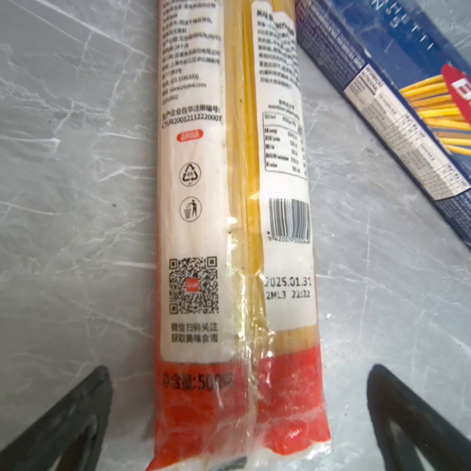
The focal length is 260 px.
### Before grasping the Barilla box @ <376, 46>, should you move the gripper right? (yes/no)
Yes

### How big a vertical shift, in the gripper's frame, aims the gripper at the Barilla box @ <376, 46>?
Up: 0.109 m

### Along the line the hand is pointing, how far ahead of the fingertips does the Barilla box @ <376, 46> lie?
Approx. 0.124 m

